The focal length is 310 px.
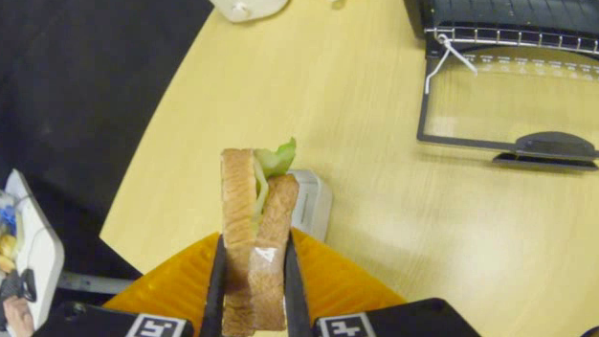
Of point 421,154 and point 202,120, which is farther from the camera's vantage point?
point 202,120

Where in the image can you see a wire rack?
(530, 39)

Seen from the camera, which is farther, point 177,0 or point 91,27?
point 177,0

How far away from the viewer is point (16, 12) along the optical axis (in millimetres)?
416

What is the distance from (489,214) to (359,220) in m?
0.14

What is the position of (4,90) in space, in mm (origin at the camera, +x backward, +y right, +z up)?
(-492, -725, 187)

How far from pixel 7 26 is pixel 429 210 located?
3.044 feet

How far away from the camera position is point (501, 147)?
0.28 m

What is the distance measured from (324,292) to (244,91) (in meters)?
0.42

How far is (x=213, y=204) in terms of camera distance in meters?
0.43

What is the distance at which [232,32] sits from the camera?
533 mm

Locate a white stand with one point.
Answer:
(38, 244)

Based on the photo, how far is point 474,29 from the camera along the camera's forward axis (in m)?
0.30

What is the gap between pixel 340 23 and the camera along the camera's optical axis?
1.437 feet

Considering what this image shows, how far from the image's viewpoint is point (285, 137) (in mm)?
413

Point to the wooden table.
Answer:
(306, 91)

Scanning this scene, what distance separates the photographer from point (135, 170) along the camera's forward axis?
51.2 cm

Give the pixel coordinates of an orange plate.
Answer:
(339, 288)

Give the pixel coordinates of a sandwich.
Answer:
[257, 219]

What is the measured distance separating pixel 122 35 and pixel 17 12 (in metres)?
0.31

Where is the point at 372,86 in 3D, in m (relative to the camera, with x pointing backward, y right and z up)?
(-0.383, 0.097, 0.117)

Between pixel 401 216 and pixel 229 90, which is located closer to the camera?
pixel 401 216
